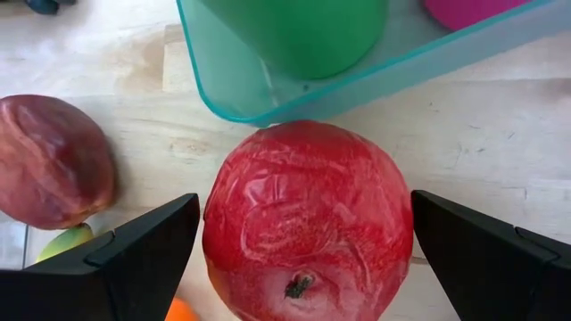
The gap between the jaw tips and the red apple is about 3.4 cm.
